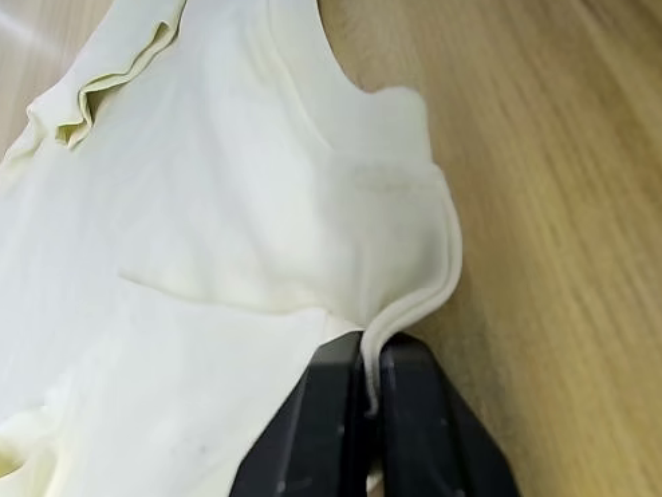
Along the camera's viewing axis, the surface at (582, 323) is 8.5 cm out.
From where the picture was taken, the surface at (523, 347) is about 9.0 cm away.
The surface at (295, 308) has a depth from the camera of 11.8 cm.
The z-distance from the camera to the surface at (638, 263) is 8.3 cm.
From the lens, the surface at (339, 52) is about 15.3 cm away.
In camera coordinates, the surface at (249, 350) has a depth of 12.3 cm.
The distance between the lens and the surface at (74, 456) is 15.0 cm.
